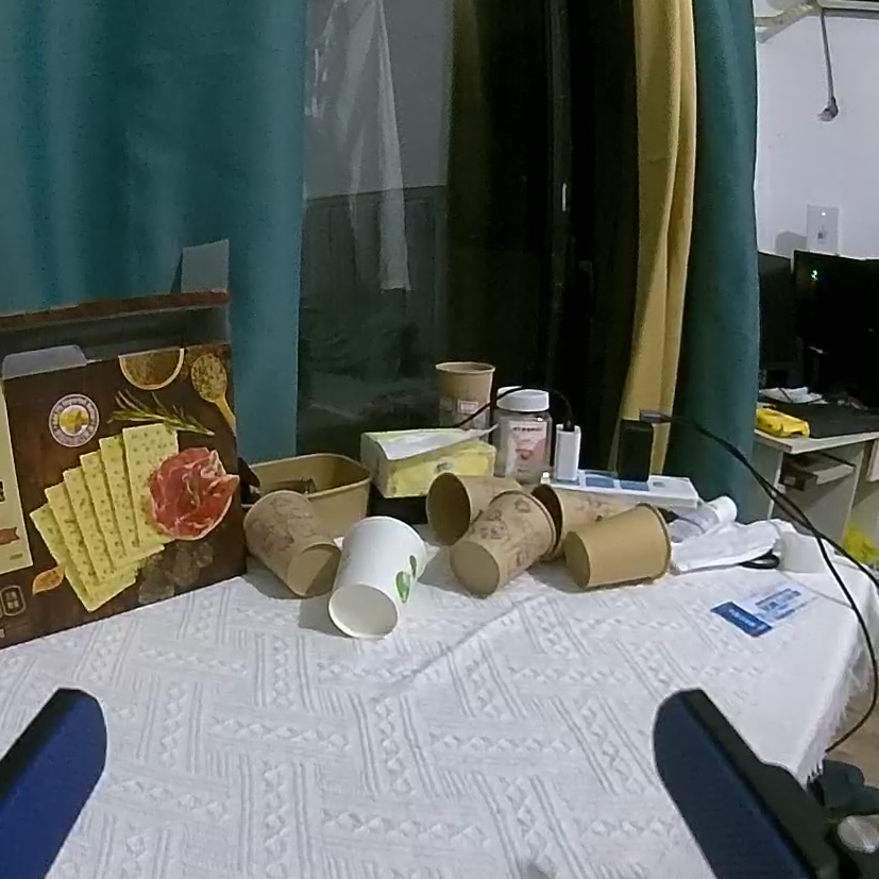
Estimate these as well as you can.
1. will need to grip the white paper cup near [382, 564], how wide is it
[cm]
5.9 cm
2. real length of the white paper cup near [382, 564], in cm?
10.2 cm
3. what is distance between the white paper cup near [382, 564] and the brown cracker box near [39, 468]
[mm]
278 mm
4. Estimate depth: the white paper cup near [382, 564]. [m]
0.504 m
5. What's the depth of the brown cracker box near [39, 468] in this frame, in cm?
45.6 cm
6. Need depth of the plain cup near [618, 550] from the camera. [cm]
55.2 cm
